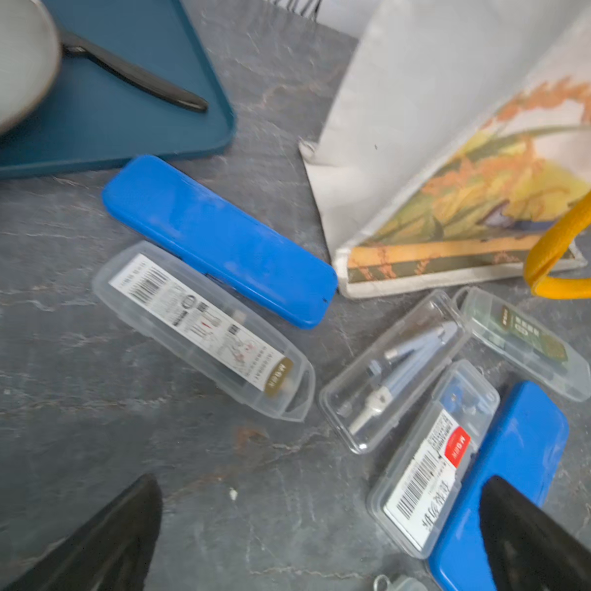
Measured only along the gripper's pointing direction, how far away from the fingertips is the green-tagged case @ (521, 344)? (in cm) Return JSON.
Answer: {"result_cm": 17.1}
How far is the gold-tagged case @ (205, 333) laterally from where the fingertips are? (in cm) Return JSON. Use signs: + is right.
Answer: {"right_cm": -6.8}
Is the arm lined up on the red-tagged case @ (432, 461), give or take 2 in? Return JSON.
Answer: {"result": false}
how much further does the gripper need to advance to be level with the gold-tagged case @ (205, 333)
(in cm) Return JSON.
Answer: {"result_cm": 10.1}
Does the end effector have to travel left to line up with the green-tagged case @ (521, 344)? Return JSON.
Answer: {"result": false}
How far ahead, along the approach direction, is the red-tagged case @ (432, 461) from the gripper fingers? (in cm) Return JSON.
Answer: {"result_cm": 8.2}
